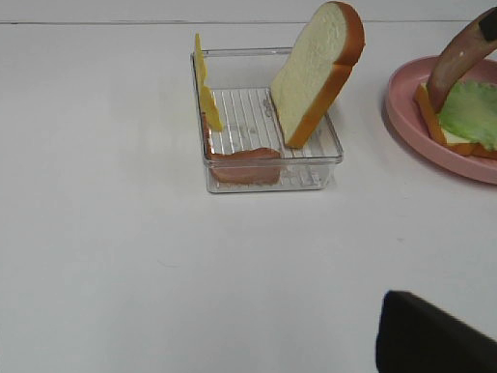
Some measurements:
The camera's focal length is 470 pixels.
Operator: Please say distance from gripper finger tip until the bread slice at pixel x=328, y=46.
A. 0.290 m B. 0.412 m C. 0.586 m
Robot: B
